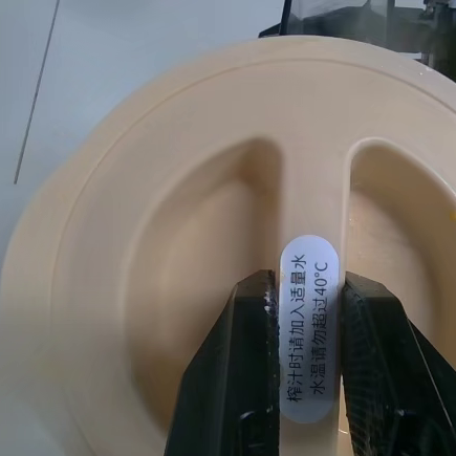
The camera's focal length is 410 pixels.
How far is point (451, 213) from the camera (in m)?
0.10
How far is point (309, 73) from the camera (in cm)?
10.4
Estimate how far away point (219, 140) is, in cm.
10.1
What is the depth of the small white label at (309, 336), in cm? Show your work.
Actual size: about 4.2 cm
Edges: (309, 235), (309, 422)
Apparent size = 422 - 235 = 187 px
Depth = focal length * actual size / apparent size = 410 * 4.2 / 187 = 9.2 cm
